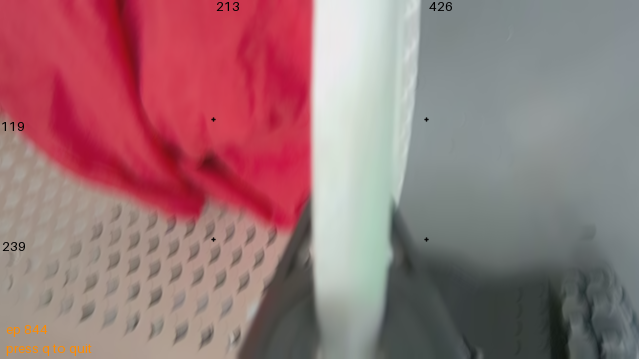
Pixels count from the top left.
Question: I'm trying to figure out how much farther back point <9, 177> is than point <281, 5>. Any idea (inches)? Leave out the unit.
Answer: 2.2

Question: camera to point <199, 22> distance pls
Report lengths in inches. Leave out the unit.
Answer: 8.1

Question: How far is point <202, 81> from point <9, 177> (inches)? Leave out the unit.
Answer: 5.1

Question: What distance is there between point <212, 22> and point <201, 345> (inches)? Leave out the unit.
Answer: 5.3

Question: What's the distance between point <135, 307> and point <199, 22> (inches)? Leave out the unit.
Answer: 5.0

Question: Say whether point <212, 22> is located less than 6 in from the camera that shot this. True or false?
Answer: false

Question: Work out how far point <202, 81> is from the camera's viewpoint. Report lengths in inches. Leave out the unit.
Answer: 8.4

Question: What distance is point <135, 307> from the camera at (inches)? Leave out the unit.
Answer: 8.1

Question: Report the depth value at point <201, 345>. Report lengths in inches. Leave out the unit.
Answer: 7.4

